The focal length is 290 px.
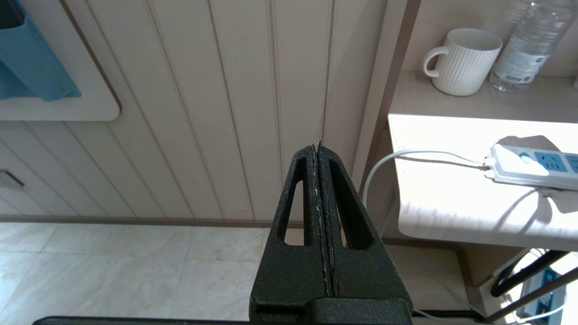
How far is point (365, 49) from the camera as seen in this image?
62.2 cm

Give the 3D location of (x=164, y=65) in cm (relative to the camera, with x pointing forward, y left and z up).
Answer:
(66.6, 28.5, 22.8)

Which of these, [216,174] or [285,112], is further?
[216,174]

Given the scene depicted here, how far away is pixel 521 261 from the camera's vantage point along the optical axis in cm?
95.6

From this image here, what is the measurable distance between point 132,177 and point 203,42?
1.867ft

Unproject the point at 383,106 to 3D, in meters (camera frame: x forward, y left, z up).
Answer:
(0.505, -0.158, 0.102)

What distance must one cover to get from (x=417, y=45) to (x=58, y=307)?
134.5 cm

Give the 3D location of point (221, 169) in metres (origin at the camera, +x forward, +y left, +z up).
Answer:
(0.931, 0.216, -0.010)

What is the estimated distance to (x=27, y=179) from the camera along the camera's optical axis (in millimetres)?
1005

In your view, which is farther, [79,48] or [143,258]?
[143,258]

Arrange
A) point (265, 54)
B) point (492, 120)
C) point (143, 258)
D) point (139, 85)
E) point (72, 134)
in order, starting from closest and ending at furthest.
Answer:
point (492, 120), point (265, 54), point (139, 85), point (72, 134), point (143, 258)

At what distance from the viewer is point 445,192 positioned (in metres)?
0.421

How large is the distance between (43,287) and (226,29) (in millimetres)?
1140

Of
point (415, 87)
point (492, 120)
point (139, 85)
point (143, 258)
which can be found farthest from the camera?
point (143, 258)

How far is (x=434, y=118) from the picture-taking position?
51.8 cm

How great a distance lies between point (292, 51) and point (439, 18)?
0.937ft

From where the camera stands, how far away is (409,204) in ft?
1.363

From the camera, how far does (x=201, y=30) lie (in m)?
0.606

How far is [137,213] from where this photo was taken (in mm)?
1130

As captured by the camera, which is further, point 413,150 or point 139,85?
point 139,85

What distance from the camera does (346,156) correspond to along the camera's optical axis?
0.862m

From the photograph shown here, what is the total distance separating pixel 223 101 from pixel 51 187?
769 mm

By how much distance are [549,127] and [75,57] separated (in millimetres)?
937
